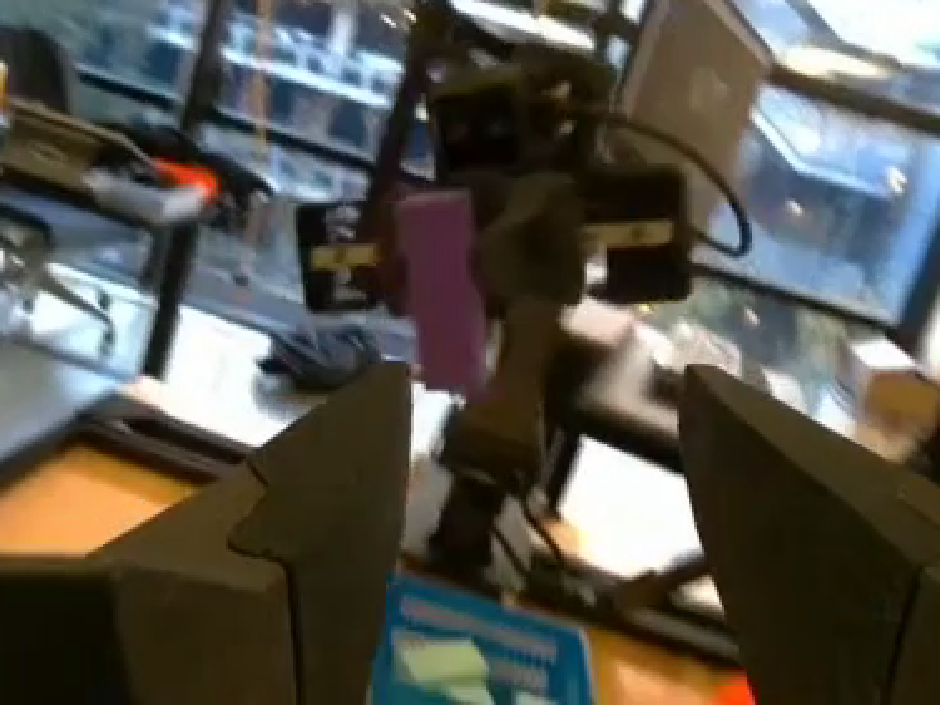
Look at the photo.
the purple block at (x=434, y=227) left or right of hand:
left
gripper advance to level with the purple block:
197 millimeters
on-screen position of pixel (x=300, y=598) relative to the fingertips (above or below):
below
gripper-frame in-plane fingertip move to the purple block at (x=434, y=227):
left by 26 millimeters, then down by 37 millimeters
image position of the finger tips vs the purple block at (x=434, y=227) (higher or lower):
lower
